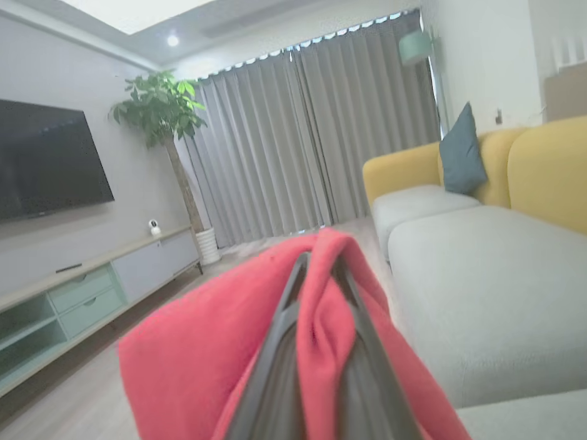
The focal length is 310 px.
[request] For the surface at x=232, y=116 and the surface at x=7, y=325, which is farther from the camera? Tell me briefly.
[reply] the surface at x=232, y=116
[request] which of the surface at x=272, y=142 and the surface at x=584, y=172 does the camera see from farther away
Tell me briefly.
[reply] Looks like the surface at x=272, y=142.
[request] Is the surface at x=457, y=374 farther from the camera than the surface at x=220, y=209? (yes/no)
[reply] No.
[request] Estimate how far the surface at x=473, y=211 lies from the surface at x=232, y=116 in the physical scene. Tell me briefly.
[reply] 3.16 m or so.
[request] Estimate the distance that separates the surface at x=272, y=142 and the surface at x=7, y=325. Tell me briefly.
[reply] Close to 2.90 m.
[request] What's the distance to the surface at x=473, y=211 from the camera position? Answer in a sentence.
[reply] The camera is 1.34 m from the surface at x=473, y=211.
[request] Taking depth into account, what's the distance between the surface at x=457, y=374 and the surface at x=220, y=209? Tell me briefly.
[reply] Approximately 3.76 m.
